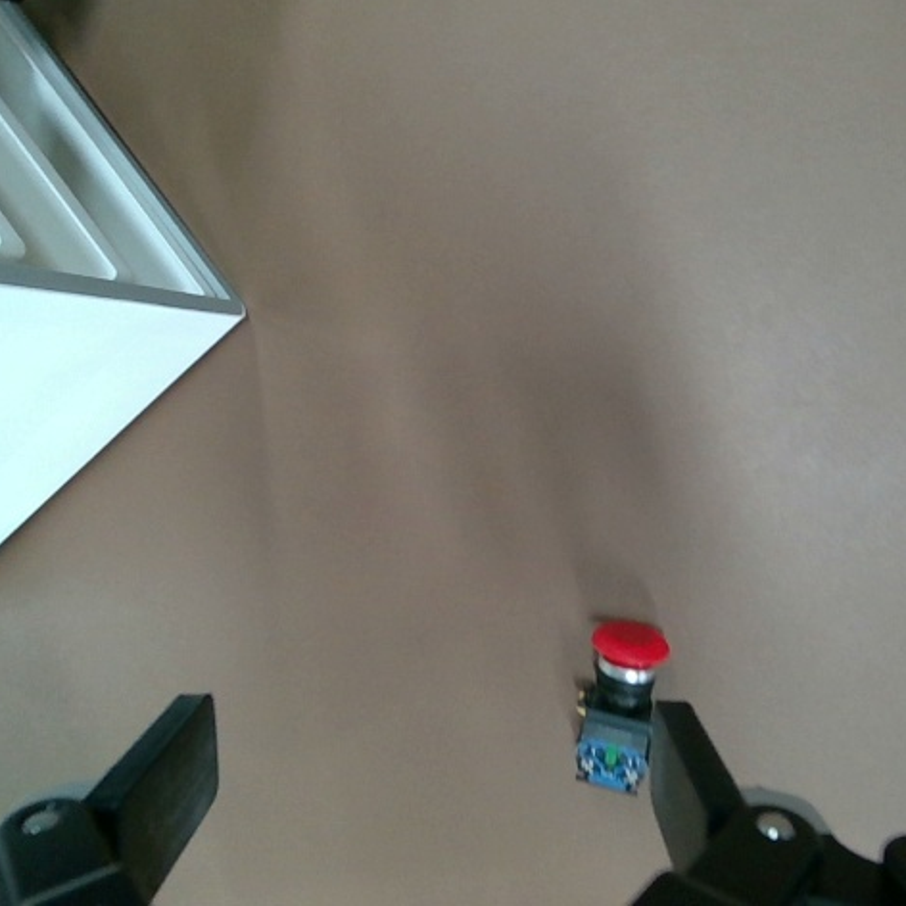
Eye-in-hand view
Prompt: What would you say the width of the red cap is (centimetres)? Just the number.
Response: 3.8

